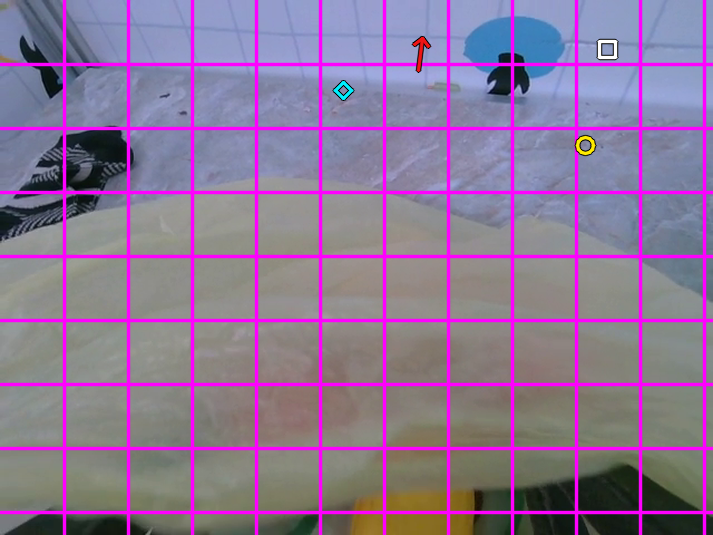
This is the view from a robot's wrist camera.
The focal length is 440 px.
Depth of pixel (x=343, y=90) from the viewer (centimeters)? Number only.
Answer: 45.5
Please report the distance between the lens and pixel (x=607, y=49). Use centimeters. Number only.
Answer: 38.4
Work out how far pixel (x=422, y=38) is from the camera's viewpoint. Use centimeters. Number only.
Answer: 43.2
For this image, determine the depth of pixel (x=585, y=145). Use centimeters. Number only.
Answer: 36.0
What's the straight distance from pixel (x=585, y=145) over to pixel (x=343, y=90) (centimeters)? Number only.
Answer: 24.1
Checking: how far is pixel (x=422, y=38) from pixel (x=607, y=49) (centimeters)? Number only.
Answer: 16.9
